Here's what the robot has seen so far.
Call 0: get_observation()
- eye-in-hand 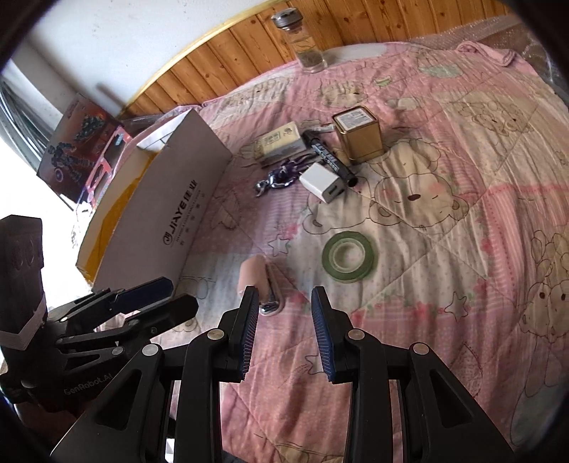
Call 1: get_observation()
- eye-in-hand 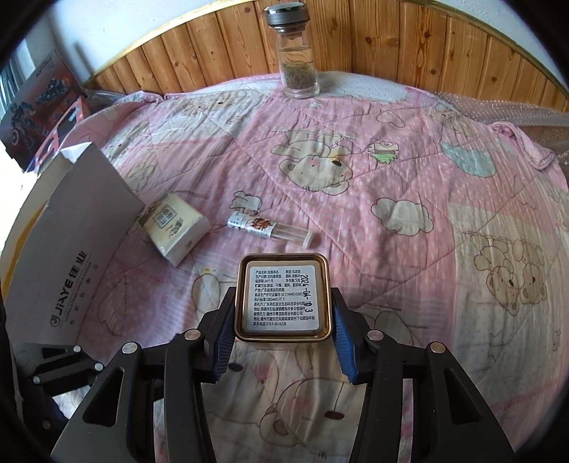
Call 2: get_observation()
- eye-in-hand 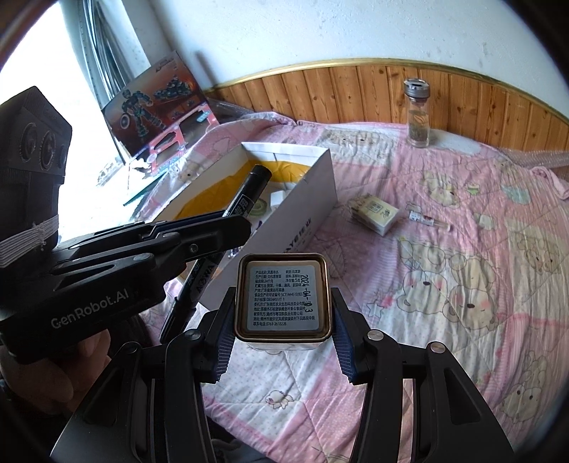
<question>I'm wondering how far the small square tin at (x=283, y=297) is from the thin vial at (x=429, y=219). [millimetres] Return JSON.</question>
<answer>{"value_mm": 348}</answer>
